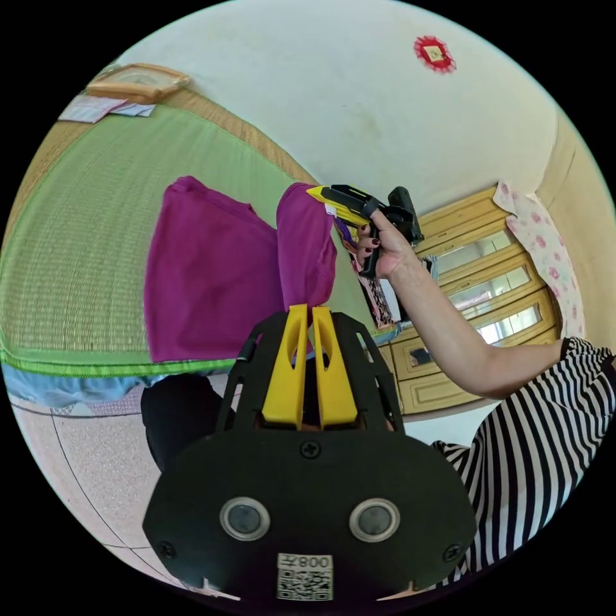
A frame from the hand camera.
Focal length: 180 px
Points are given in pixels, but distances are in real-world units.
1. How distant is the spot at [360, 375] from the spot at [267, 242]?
41.7 centimeters
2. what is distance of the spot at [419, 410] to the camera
156.3 centimeters
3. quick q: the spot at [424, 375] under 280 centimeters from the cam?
yes
